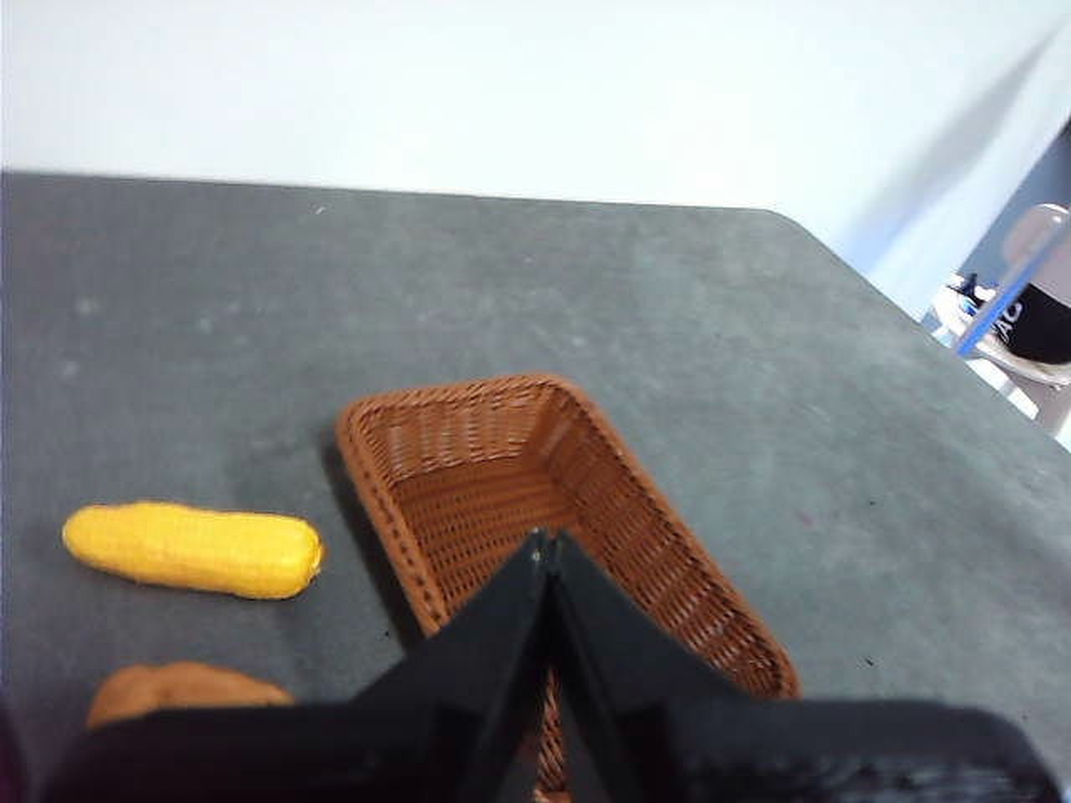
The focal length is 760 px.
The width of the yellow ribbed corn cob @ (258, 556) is 43 mm.
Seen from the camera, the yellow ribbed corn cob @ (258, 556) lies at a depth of 423 mm.
